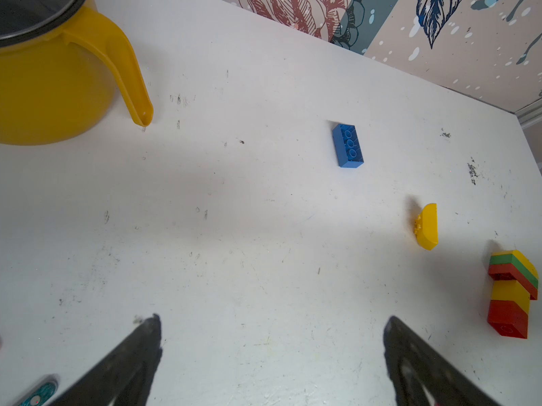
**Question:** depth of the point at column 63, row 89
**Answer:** About 18.9 centimeters.

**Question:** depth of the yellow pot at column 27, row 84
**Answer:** About 16.8 centimeters.

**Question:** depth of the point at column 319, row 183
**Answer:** About 34.0 centimeters.

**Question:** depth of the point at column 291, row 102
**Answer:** About 37.0 centimeters.

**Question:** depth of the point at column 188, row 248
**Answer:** About 25.3 centimeters.

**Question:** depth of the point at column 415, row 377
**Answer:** About 7.9 centimeters.

